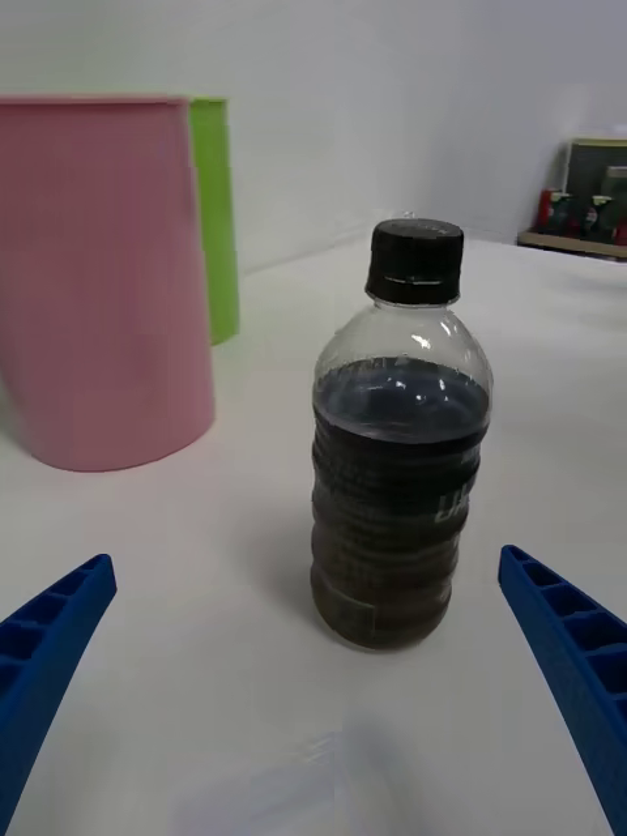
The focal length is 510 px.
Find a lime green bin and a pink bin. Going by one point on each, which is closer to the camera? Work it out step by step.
Lime green bin: pixel (209, 128), depth ≈ 44.4 cm
Pink bin: pixel (103, 306), depth ≈ 30.0 cm
Depths: 30.0 < 44.4
Answer: pink bin
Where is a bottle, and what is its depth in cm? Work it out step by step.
Pixel: (401, 413)
Edge pixels: (317, 432), (484, 435)
Size in the image = √((484 − 317)² + (435 − 432)²) = 167 px
Actual size ≈ 6.1 cm
Depth = focal length × actual size ÷ size in the image = 510 × 6.1 ÷ 167 = 18.6 cm
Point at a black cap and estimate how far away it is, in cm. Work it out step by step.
Pixel: (404, 259)
Edge pixels: (371, 258), (459, 266)
Size in the image = √((459 − 371)² + (266 − 258)²) = 88 px
Actual size ≈ 2.9 cm
Depth = focal length × actual size ÷ size in the image = 510 × 2.9 ÷ 88 = 16.8 cm
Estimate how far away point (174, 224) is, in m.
0.312
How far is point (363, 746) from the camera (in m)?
0.201
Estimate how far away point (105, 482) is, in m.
0.351
